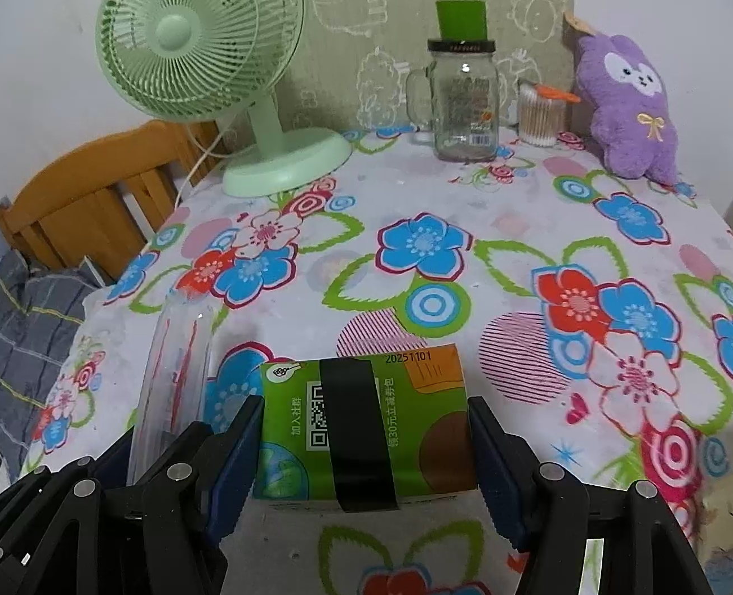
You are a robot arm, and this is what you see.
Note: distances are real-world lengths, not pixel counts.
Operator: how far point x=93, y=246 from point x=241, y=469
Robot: Looks like 884 mm.
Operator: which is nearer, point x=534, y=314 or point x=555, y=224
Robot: Point x=534, y=314, I think.
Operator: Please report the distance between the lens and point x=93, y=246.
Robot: Roughly 661 mm.
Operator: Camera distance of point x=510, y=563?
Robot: The camera is 109 mm from point x=510, y=563.
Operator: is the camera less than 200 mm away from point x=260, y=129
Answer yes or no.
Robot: no
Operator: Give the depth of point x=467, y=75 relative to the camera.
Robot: Depth: 286 mm.
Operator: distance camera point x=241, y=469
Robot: 82 mm or so.
